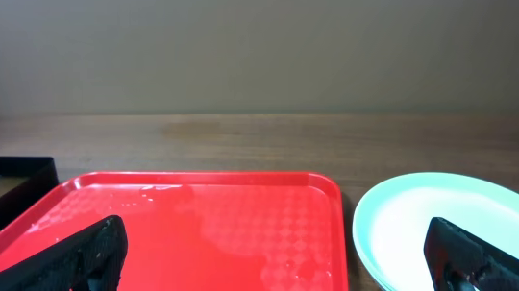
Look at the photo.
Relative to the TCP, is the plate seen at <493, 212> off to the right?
Yep.
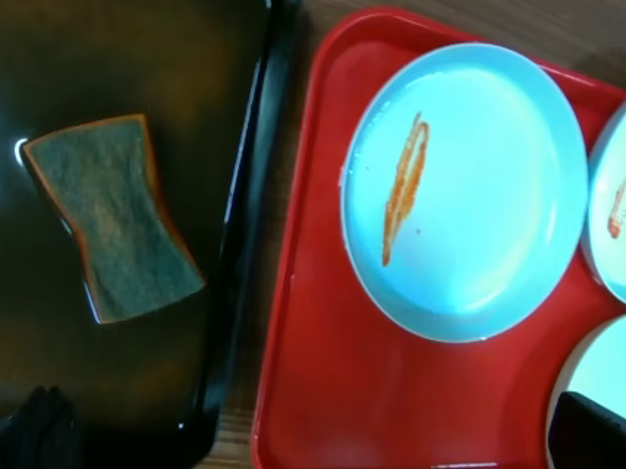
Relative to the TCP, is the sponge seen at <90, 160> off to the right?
Nope.
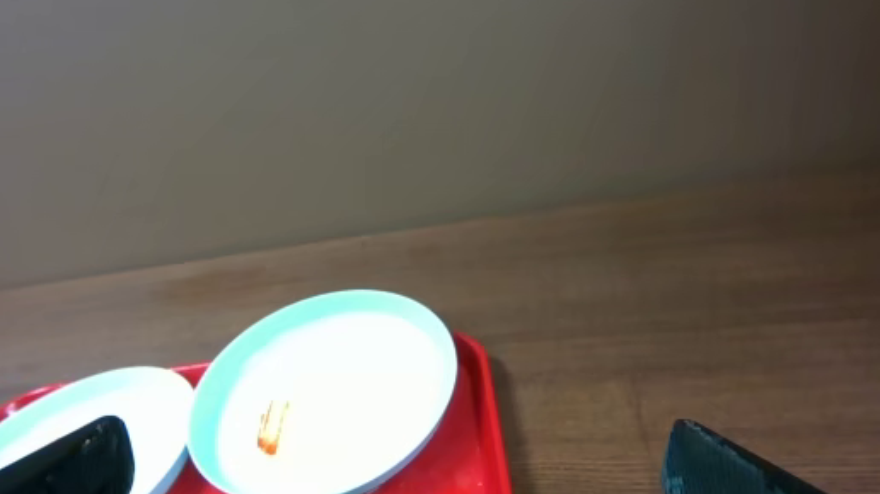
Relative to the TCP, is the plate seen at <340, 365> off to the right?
Nope.
